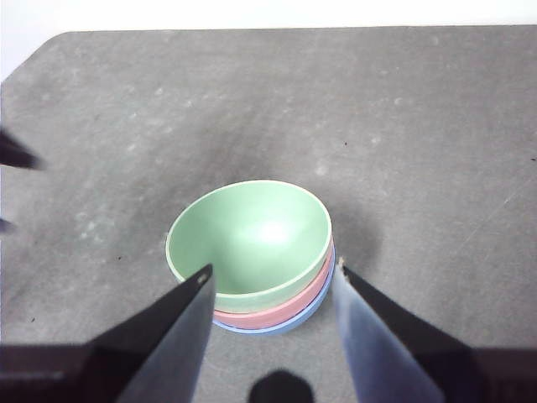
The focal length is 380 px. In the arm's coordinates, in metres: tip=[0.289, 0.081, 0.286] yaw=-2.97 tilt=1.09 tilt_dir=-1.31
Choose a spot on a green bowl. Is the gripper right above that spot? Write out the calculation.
Green bowl: pixel (247, 236)
Spot straight below the gripper: below the picture
Gap right in the picture ≈ -0.066 m
Gap up in the picture ≈ 0.178 m
Picture right, in the arm's axes = (cos(yaw), sin(yaw)) = (cos(-2.97), sin(-2.97)) = (-0.985, -0.171)
Picture up, in the arm's axes = (-sin(yaw), cos(yaw)) = (0.171, -0.985)
Move = gap right × picture right + gap up × picture up = -0.066 × (-0.985, -0.171) + 0.178 × (0.171, -0.985) = (0.095, -0.164) m
New position = tip + move = (0.289, 0.081) + (0.095, -0.164) = (0.384, -0.083) m
Distance to move = √(0.095² + (-0.164)²) = 0.190 m
Lined up (within 0.02 m)? 0.190 ≥ 0.02, so no
